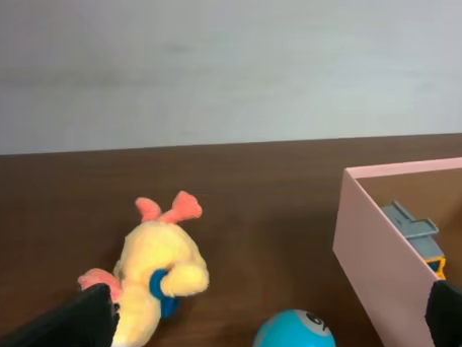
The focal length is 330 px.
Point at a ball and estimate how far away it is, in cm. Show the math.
Pixel: (295, 339)
Endpoints: (256, 337), (332, 337)
Size in the image = 332 - 256 = 76 px
Physical size: about 5.1 cm
Distance from the camera = focal length * physical size / size in the image = 330 * 5.1 / 76 = 22.1 cm
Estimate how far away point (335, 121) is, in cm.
64.4
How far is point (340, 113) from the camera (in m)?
0.637
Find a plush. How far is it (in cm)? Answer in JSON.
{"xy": [159, 274], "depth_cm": 26.5}
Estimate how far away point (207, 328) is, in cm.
28.0
